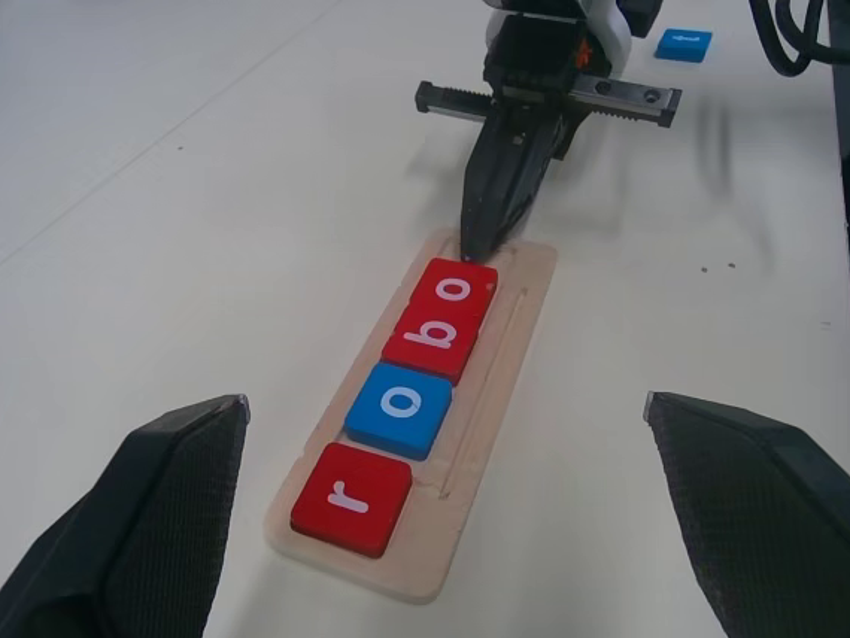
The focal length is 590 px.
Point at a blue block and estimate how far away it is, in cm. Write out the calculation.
Position in the image: (685, 43)
Edges: (658, 42), (708, 48)
Size in the image = √((708 - 658)² + (48 - 42)²) = 50 px
Physical size ≈ 3.2 cm
Distance from the camera = focal length · physical size / size in the image = 590 · 3.2 / 50 = 37.8 cm
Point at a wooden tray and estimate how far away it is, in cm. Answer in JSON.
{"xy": [498, 391], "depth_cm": 21.5}
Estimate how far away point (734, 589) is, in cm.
7.9
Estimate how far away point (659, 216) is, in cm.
28.0
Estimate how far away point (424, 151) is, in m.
0.334
